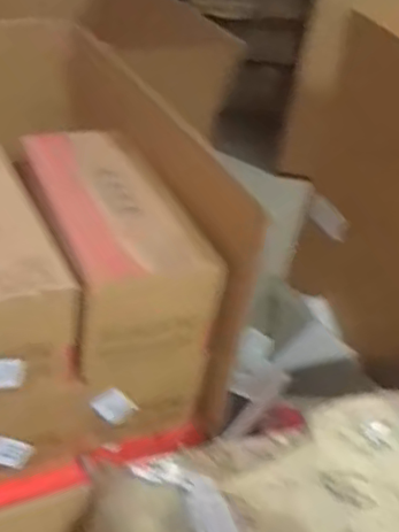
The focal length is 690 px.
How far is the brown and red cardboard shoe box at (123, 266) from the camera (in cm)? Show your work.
Opposite edges: (96, 130), (179, 422)
True size ≈ 32.4 cm
Size in pixels = √((179 − 96)² + (422 − 130)²) = 304 px
Depth = focal length × true size ÷ size in pixels = 690 × 32.4 ÷ 304 = 73.5 cm
